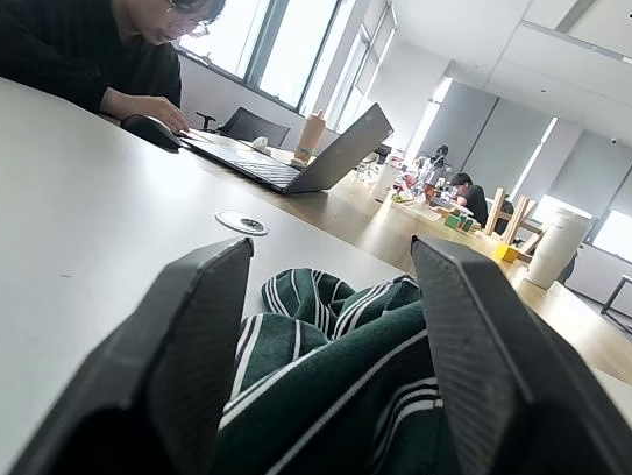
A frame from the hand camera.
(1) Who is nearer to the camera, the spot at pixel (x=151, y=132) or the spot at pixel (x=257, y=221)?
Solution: The spot at pixel (x=257, y=221).
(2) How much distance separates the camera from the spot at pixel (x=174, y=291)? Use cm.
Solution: 6.6 centimetres.
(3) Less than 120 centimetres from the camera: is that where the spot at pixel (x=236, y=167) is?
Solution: Yes.
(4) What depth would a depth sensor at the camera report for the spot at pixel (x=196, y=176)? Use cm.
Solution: 54.0 centimetres.
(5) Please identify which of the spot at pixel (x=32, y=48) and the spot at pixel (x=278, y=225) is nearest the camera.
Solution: The spot at pixel (x=278, y=225).
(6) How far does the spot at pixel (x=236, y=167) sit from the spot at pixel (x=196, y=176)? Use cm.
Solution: 20.5 centimetres.
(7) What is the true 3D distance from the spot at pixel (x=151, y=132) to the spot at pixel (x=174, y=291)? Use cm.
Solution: 72.1 centimetres.
